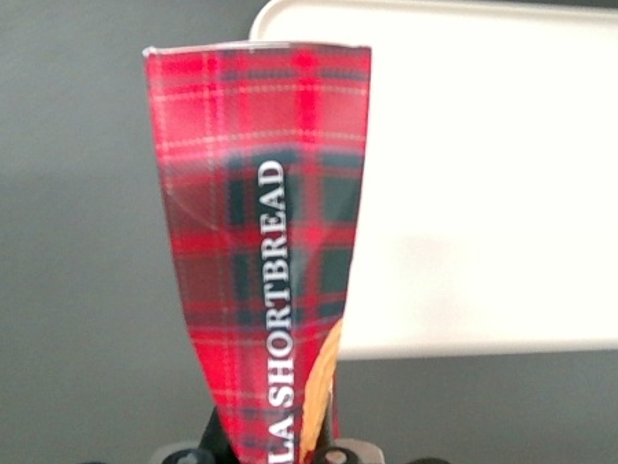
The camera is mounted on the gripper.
What's the length of the vector from the spot at pixel (x=551, y=210) to the spot at pixel (x=179, y=409)? (Unit: meters) Number only.
Answer:
0.344
So how far is the spot at pixel (x=322, y=400) from the box at (x=271, y=316)? (Unit: meters) Number only. (Use "unknown" if it's out of view.)
Answer:
0.027
what depth is the spot at pixel (x=401, y=17) at
(Unit: meters) Number only.
Answer:
0.391
